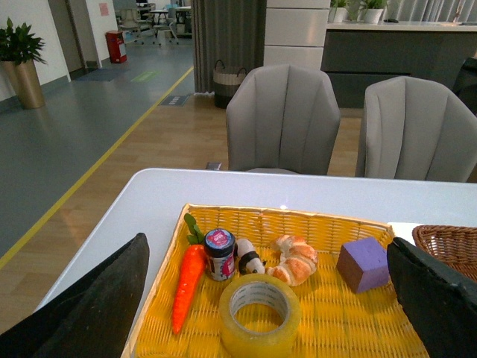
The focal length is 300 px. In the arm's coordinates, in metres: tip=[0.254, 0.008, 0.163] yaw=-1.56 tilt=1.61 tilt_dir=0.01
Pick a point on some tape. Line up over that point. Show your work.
Tape: at (257, 339)
Going straight down, the gripper lands: below the picture
Offset right in the picture ~ 0.024 m
Offset up in the picture ~ 0.150 m
Picture right, in the arm's axes = (cos(yaw), sin(yaw)) = (cos(-1.56), sin(-1.56)) = (0.011, -1.000)
Picture up, in the arm's axes = (-sin(yaw), cos(yaw)) = (1.000, 0.011)
Move = offset right * picture right + offset up * picture up = 0.024 * (0.011, -1.000) + 0.150 * (1.000, 0.011) = (0.150, -0.022) m
Target = tip + move = (0.254, 0.008) + (0.150, -0.022) = (0.404, -0.014) m
Length of the move = sqrt(0.150**2 + (-0.022)**2) = 0.152 m
Lined up before moving (within 0.02 m)? 0.152 >= 0.02, so no
